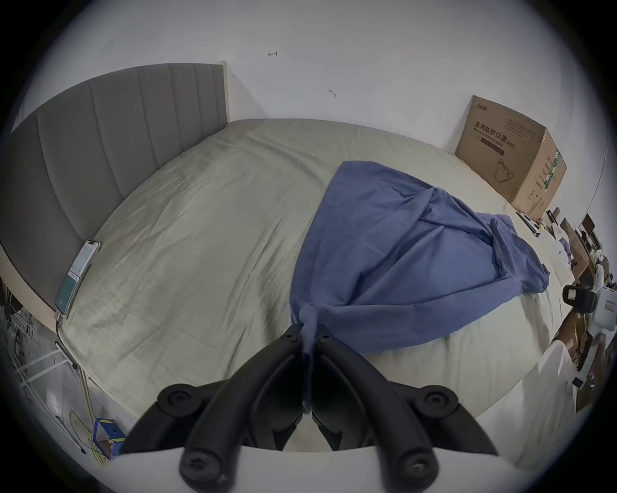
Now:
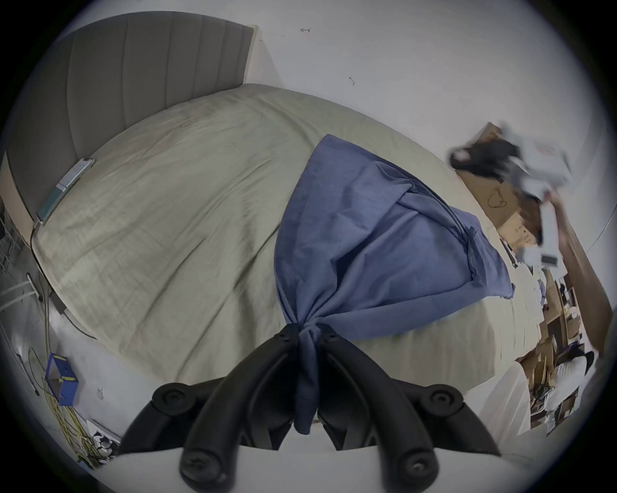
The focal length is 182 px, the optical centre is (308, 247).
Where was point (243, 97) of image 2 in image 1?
[232, 139]
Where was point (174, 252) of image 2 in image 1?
[220, 349]
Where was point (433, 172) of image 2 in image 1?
[438, 167]
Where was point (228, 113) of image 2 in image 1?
[223, 163]
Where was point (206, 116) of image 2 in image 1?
[202, 172]
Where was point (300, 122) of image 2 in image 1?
[298, 155]
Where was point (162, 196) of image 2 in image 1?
[186, 284]
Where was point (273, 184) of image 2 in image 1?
[296, 244]
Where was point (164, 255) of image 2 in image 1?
[211, 352]
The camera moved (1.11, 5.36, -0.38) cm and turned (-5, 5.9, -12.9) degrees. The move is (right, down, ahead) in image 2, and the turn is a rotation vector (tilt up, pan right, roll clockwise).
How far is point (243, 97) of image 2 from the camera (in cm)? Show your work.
In image 1: (232, 139)
Lens distortion: too large to triangulate
Depth by eye ≈ 47.1 cm
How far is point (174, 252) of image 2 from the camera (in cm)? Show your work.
In image 1: (220, 349)
Lens distortion: too large to triangulate
Depth by eye ≈ 13.6 cm
